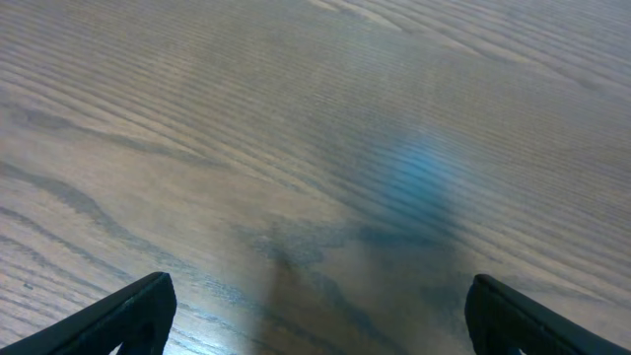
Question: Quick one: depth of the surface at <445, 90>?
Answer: 260 mm

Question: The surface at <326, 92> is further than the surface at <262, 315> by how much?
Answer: 71 mm

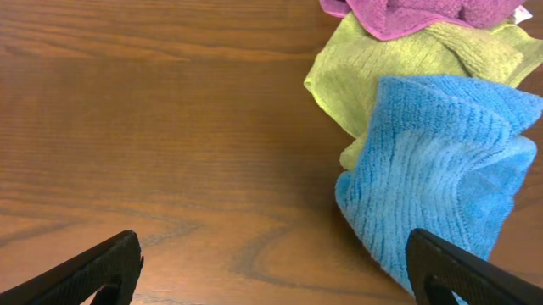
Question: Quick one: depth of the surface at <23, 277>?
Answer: 230 mm

